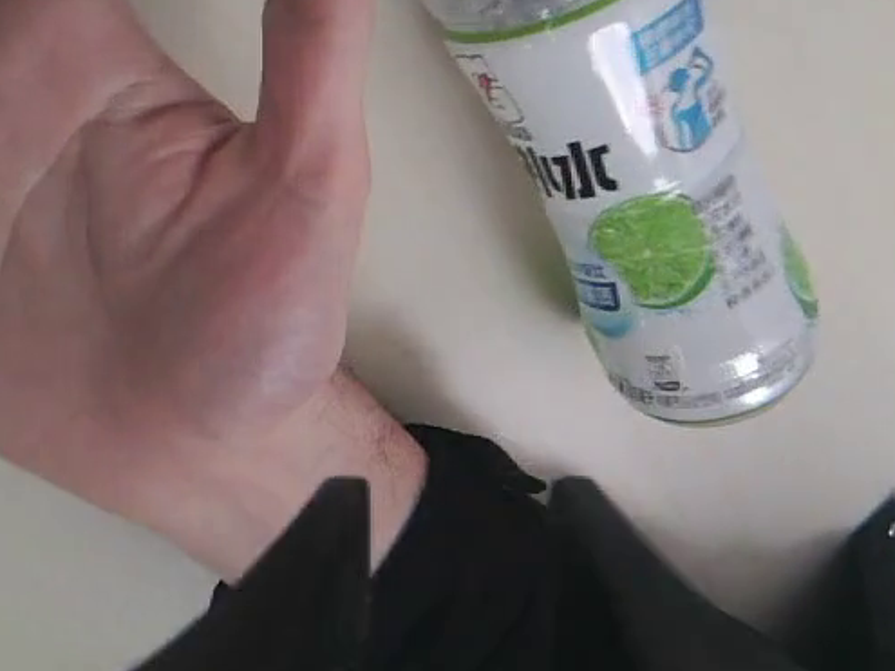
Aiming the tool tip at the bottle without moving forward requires 2.5 centimeters right and 6.6 centimeters up.
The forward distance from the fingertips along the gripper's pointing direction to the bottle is 10.6 centimeters.
